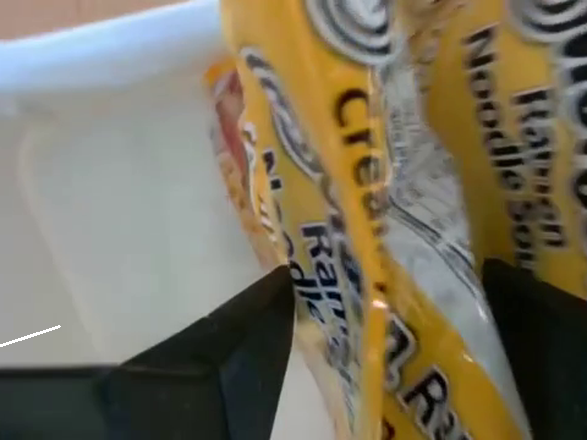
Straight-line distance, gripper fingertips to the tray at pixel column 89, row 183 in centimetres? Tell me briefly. It's 12 cm.
